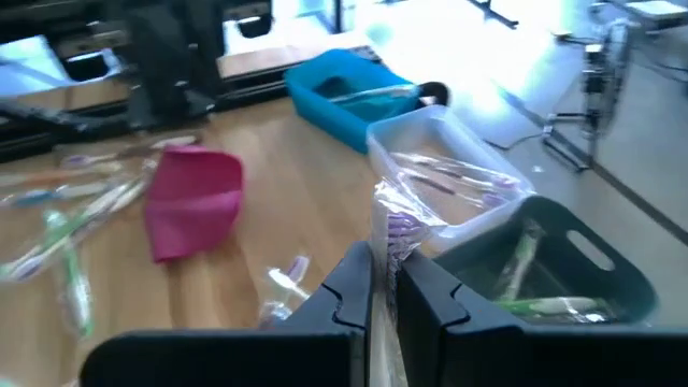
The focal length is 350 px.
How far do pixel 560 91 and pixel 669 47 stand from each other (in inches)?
46.56

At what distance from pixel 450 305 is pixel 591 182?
1972 mm

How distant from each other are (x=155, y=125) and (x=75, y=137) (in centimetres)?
10.9

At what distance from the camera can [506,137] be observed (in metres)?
1.877

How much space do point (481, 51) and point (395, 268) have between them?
109.02 inches

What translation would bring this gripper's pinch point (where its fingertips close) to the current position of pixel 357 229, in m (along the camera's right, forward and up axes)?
(-0.003, 0.321, -0.026)

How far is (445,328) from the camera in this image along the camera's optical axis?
0.192 feet

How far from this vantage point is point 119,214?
437 mm

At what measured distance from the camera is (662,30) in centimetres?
265.7

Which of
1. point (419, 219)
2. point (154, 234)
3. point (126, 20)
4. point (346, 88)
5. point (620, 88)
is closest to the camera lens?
point (419, 219)

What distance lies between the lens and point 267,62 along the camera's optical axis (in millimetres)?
666

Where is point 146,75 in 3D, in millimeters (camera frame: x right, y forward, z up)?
(-293, 495, 168)

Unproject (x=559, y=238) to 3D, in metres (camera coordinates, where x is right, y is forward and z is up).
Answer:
(0.221, 0.367, -0.048)

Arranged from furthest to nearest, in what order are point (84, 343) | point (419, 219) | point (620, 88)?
point (620, 88) > point (84, 343) > point (419, 219)

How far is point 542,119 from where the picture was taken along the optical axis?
196.1 cm

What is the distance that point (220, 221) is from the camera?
0.404 metres

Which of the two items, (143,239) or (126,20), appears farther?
(143,239)

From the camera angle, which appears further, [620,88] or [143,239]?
[620,88]

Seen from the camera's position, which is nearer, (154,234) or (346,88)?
(154,234)

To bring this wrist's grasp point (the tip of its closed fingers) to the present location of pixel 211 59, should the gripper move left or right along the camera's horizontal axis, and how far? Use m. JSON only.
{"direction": "left", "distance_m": 0.131}

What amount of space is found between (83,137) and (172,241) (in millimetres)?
264

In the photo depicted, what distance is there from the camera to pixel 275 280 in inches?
14.26

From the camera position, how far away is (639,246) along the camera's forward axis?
1439 millimetres

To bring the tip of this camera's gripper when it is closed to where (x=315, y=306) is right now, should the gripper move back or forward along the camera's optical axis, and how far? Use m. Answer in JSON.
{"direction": "back", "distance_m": 0.045}

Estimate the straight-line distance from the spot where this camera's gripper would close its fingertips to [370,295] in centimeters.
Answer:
3.9

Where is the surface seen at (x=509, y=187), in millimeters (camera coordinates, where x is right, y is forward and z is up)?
(180, 396, 6)

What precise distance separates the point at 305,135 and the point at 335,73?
5.79 inches
